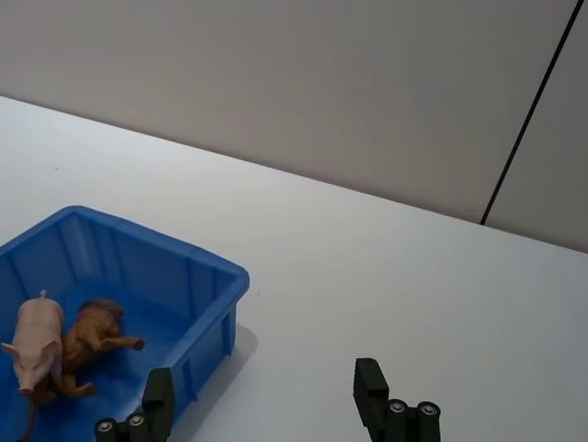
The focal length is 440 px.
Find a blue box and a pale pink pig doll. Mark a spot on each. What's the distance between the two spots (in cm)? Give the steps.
Blue box: at (178, 292), depth ≈ 35.3 cm
Pale pink pig doll: at (36, 347), depth ≈ 26.5 cm
Gap in the image plane ≈ 7.8 cm
Depth gap = 35.3 - 26.5 = 8.8 cm
Straight-line distance = √(gap in the image plane² + depth gap²) = √(7.8² + 8.8²) = 11.8 cm
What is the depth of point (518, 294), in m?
0.402
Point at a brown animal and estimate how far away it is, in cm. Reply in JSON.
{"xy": [93, 336], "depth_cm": 30.6}
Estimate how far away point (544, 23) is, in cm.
36.7
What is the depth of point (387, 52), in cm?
43.7
